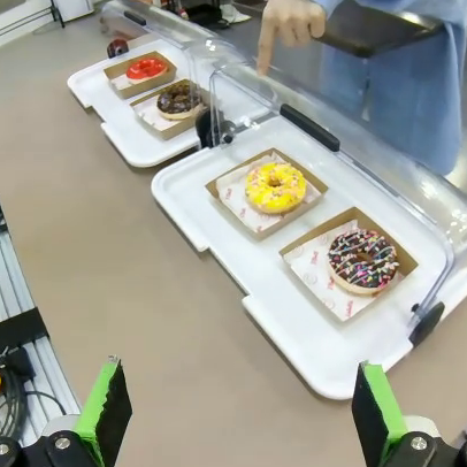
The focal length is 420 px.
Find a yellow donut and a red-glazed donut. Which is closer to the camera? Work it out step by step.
Yellow donut: at (275, 185), depth: about 64.6 cm
Red-glazed donut: at (146, 68), depth: about 88.5 cm
Compare the depths: 64.6 < 88.5
Answer: yellow donut
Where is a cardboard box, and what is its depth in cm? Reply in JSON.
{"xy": [114, 71], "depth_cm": 92.1}
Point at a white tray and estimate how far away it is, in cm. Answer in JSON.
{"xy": [326, 347], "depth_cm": 48.8}
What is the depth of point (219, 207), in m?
0.640
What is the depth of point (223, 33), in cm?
313.8
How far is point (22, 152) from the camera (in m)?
0.804
